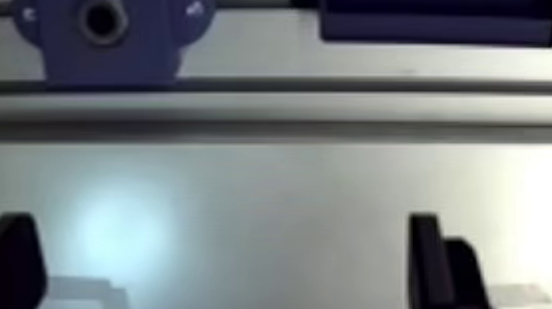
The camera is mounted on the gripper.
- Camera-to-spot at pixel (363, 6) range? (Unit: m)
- 0.403 m
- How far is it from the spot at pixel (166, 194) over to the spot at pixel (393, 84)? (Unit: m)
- 0.153 m
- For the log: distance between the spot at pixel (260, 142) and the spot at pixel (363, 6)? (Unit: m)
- 0.100 m
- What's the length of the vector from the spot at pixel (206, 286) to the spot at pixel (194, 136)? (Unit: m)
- 0.108 m
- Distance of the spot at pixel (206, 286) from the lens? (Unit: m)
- 0.498 m
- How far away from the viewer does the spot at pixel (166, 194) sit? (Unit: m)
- 0.467 m
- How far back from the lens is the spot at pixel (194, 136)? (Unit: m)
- 0.450 m
